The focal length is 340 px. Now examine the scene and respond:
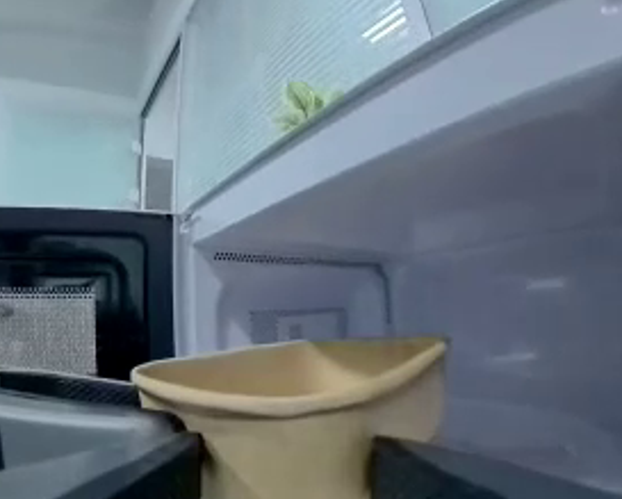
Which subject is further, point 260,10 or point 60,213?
point 260,10

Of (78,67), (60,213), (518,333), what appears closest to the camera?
(60,213)

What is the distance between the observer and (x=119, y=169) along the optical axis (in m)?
1.964

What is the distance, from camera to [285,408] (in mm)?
89

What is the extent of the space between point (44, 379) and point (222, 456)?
11.0 cm

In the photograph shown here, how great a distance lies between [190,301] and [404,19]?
0.515 m

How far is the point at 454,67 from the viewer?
0.104 metres

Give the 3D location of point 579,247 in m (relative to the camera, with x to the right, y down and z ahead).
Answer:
(0.233, -0.004, 0.262)

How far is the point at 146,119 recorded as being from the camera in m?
2.092

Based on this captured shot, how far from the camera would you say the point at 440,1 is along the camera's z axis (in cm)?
42.5

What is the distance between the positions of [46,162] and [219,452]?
2313 millimetres

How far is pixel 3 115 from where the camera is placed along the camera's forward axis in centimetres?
157.4

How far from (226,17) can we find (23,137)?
1542 mm

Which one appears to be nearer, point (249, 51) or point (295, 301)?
point (295, 301)

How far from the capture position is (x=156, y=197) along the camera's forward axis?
208.1 cm

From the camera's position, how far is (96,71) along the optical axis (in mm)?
1977

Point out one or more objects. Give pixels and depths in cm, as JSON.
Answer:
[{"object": "container", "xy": [292, 415], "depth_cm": 9.0}]

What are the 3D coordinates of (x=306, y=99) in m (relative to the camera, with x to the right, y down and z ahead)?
(-0.002, -0.116, 0.254)
